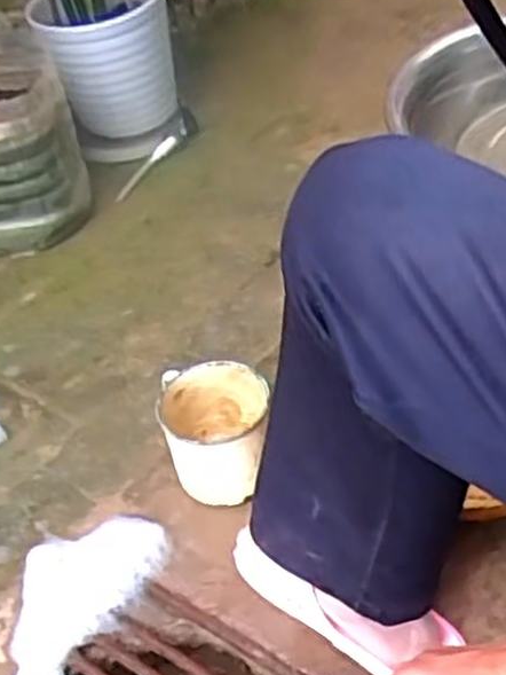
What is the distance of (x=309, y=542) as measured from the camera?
644 millimetres

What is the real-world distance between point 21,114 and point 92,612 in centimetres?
67.9

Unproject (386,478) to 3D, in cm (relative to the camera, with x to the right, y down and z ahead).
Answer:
(8.4, 8.9, 52.9)

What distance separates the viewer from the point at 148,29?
134.2cm

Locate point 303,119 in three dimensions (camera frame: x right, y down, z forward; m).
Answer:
(0.085, -0.340, 1.443)

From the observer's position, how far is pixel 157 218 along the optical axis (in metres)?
1.286

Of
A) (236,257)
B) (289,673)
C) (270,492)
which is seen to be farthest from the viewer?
(236,257)

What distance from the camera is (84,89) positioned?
135.0cm

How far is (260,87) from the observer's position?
1.530m

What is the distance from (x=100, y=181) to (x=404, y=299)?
986 mm

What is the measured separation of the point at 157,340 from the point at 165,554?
32.4cm

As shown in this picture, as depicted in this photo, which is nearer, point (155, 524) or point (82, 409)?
point (155, 524)

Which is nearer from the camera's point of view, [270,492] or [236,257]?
[270,492]

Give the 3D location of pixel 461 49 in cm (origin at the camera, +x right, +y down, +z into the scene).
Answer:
(29.9, -39.9, 127.4)

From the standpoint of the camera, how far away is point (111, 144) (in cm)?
141.4

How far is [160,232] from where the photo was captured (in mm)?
1261

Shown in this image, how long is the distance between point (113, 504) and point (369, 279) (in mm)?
550

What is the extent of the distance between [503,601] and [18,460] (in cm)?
54.8

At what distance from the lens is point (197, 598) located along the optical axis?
2.629 feet

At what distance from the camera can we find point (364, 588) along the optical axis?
0.618 meters

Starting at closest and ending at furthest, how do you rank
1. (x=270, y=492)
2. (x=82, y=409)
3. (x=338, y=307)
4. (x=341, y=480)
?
(x=338, y=307) → (x=341, y=480) → (x=270, y=492) → (x=82, y=409)

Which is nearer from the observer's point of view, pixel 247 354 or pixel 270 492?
pixel 270 492

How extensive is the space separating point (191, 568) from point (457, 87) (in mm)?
783
